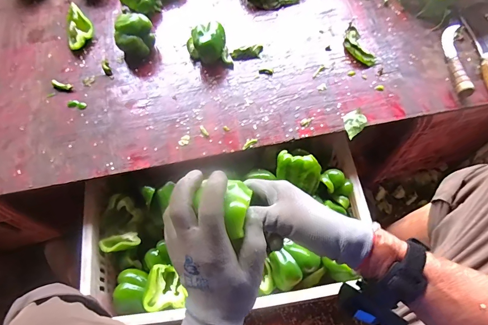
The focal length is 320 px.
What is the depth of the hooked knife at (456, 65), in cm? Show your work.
Edge pixels: (449, 25), (465, 98)
Real span across the view ≈ 14.0 cm
Span in pixels = √((465 - 449)² + (98 - 25)²) = 75 px
Depth = focal length · real span / span in pixels = 320 · 14.0 / 75 = 59.7 cm
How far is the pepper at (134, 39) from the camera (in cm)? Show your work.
Edge pixels: (134, 12), (134, 59)
Real span across the view ≈ 9.2 cm
Span in pixels = 59 - 12 = 47 px
Depth = focal length · real span / span in pixels = 320 · 9.2 / 47 = 62.6 cm
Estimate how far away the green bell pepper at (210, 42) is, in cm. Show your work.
Edge pixels: (209, 21), (209, 64)
Real span across the view ≈ 8.1 cm
Span in pixels = 64 - 21 = 43 px
Depth = focal length · real span / span in pixels = 320 · 8.1 / 43 = 60.3 cm
